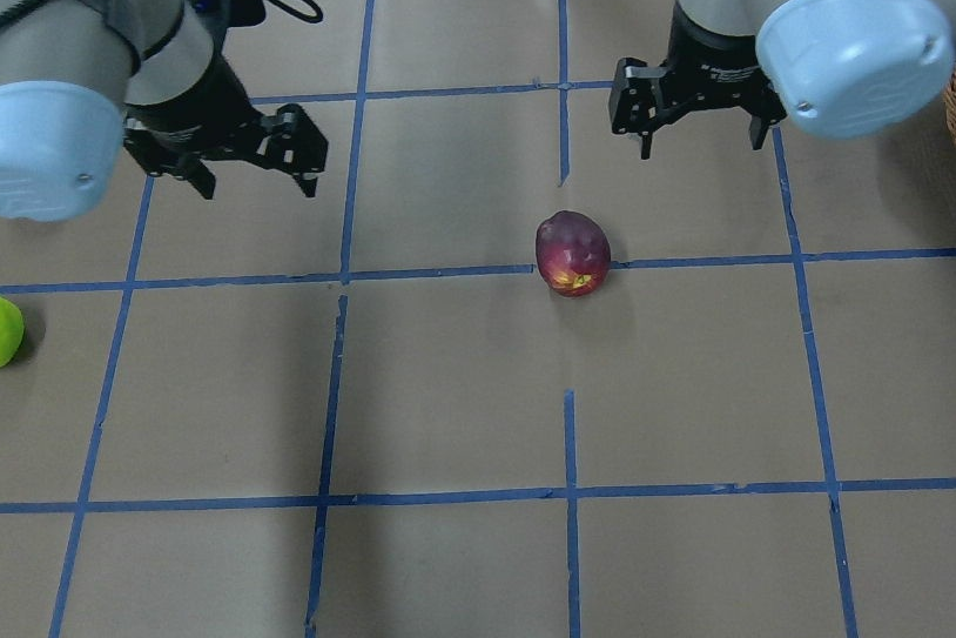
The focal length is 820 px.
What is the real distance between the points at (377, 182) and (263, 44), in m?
0.26
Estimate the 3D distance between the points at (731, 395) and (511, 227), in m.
0.30
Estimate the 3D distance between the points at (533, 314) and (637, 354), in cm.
11.6
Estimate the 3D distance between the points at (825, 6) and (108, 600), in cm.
79.2
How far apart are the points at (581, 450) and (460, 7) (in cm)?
58.3
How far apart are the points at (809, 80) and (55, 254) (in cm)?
87.5
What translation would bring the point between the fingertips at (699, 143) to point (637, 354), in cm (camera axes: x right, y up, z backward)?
-3.5, -18.9, -15.8
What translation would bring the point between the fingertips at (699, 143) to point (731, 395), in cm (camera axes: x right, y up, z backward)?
5.7, -22.8, -13.7
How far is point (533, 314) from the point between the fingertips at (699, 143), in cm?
27.6
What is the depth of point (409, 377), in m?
0.84
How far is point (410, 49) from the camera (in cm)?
101.8
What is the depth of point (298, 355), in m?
0.86
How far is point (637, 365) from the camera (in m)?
0.83
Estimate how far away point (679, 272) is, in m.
0.87
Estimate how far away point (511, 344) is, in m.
0.85
